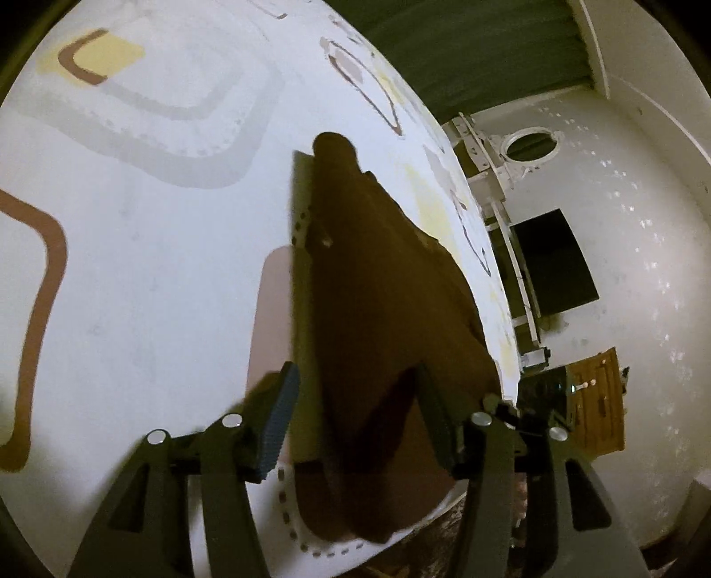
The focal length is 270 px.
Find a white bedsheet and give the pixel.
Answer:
(147, 276)

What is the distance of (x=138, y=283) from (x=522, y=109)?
3283mm

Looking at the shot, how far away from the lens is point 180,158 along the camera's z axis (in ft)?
0.302

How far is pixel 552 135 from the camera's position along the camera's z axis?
1764 millimetres

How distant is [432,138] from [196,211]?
0.971 m

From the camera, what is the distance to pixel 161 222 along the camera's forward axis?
0.081 metres

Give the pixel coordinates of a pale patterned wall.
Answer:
(645, 222)

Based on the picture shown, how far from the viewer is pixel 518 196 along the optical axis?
1903mm

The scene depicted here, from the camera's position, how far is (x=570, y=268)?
138.8cm

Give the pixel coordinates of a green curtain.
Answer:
(467, 49)

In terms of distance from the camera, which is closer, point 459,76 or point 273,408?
point 273,408

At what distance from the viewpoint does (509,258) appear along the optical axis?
5.617 ft

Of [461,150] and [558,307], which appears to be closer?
[558,307]

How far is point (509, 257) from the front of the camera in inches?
67.47

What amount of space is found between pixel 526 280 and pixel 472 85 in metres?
1.967

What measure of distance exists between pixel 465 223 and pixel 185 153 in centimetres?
73.7

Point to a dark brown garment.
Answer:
[378, 311]

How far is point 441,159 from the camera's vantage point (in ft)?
2.635

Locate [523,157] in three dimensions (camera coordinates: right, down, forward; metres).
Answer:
(1.679, -1.368, 2.057)

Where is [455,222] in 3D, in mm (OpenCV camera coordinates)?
(248, -179, 617)

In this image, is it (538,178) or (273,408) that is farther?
(538,178)
